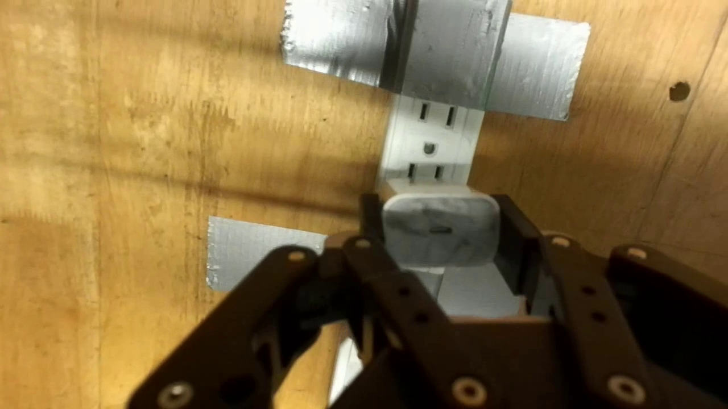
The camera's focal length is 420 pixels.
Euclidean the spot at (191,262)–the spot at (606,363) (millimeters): 237
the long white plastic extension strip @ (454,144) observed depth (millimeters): 207
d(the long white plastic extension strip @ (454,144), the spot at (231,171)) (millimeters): 126
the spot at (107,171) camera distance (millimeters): 242
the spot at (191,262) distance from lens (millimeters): 257
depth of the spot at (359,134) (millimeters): 232
